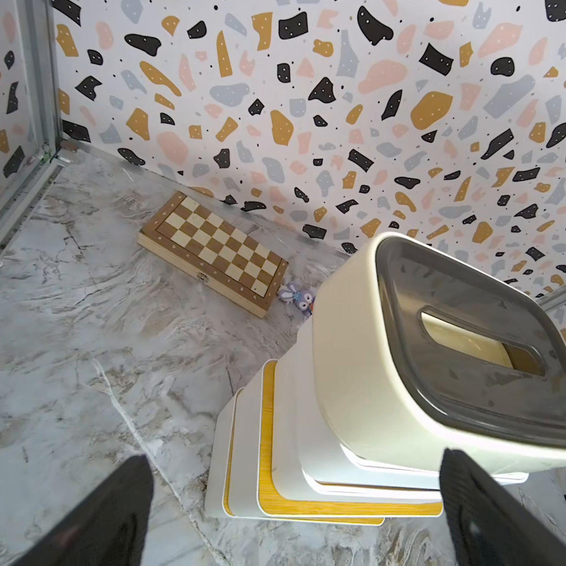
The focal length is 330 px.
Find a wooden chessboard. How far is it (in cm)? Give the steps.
Position in the image: (213, 252)
Endpoints: (155, 214), (276, 290)
Apparent span = √((276 − 155)² + (290 − 214)²) = 143 px
Real span ≈ 23.5 cm
Distance from the camera = focal length × real span / apparent span = 330 × 23.5 / 143 = 54.2 cm
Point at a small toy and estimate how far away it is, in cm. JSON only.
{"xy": [297, 299], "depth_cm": 62.1}
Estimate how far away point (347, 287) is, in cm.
18.6
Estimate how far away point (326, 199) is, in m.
0.70
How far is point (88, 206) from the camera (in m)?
0.54
